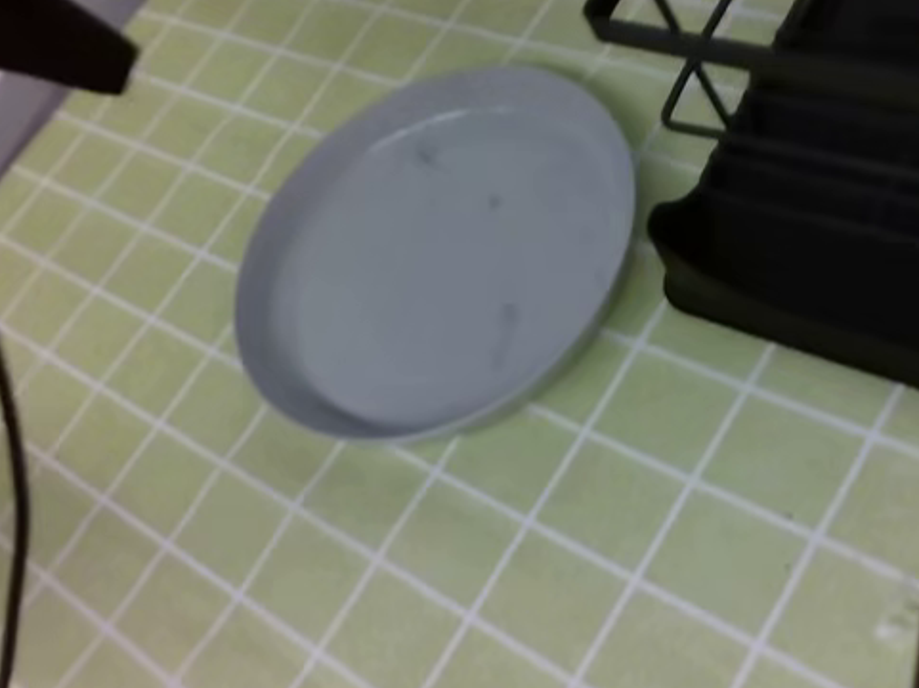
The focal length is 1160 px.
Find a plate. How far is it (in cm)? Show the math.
Pixel: (444, 249)
Endpoints: (283, 412), (595, 100)
Apparent size = sqrt((595 - 283)^2 + (412 - 100)^2) = 441 px
Actual size ≈ 18.6 cm
Distance from the camera = focal length * actual size / apparent size = 1160 * 18.6 / 441 = 48.9 cm
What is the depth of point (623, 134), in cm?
48.3
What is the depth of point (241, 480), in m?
0.484
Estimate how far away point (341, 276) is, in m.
0.513
